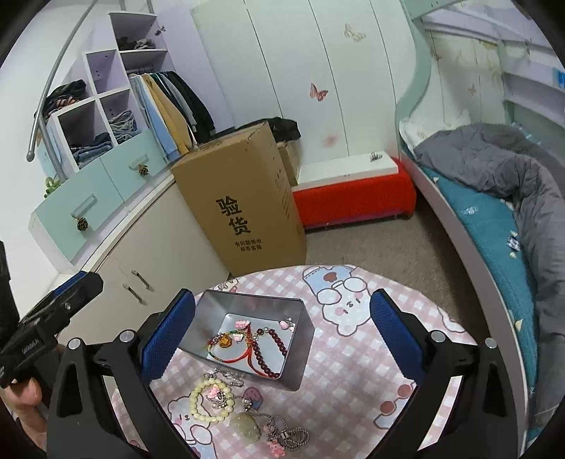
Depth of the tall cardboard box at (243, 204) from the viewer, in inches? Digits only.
38.5
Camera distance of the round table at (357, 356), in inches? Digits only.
8.4
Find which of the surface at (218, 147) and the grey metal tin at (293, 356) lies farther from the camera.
surface at (218, 147)
